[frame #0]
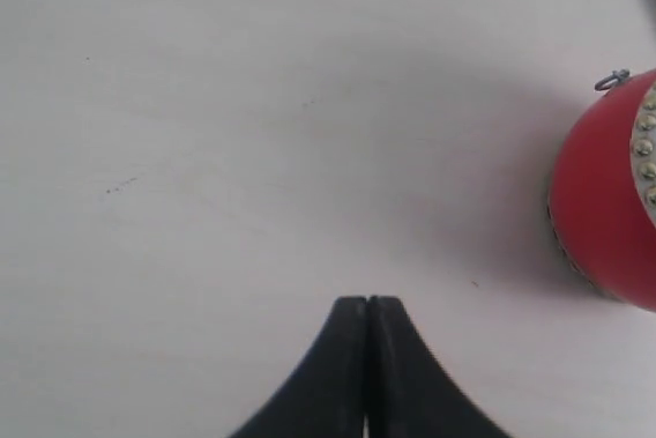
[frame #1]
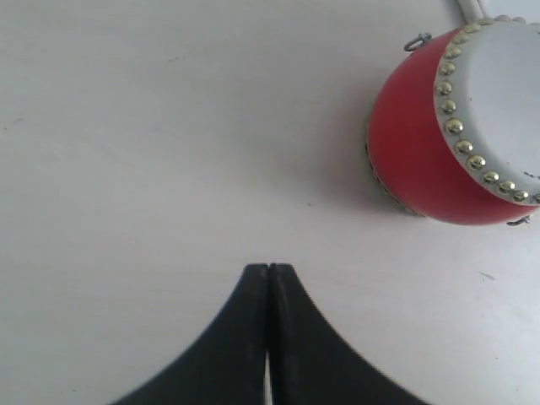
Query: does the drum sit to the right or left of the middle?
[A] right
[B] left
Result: [A]
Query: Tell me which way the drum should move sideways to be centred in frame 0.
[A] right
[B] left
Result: [B]
